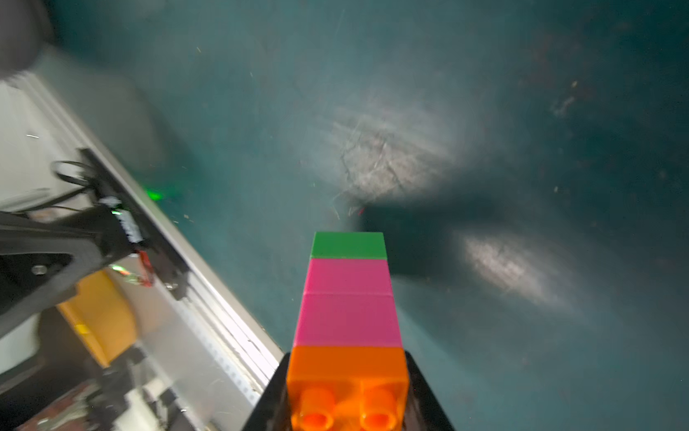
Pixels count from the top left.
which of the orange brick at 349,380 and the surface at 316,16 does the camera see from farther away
surface at 316,16
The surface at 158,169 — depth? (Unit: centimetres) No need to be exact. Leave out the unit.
25
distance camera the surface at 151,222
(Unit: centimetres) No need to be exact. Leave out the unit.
29
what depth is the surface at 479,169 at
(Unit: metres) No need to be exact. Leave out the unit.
0.11
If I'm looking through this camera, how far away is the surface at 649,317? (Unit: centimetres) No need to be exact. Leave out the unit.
10
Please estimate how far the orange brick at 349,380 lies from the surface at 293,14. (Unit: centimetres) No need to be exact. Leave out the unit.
14
